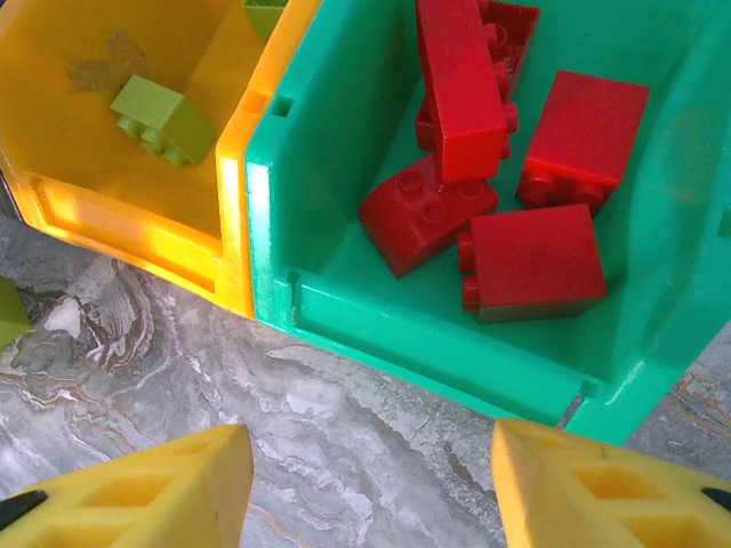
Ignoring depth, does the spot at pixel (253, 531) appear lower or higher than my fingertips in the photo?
The spot at pixel (253, 531) is lower in the photo.
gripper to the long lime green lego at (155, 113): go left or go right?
Left, as far as I can tell.
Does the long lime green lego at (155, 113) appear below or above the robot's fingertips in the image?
In the image, the long lime green lego at (155, 113) is above the robot's fingertips.
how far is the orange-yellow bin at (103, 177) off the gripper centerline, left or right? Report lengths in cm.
Maybe 12cm to the left.
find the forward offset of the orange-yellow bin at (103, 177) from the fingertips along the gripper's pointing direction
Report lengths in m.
0.13m or so.
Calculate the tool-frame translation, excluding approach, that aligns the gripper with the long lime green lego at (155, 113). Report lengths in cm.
Go 9cm to the left and 5cm up.
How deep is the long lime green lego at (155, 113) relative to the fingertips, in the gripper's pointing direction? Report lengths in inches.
Around 5in to go.
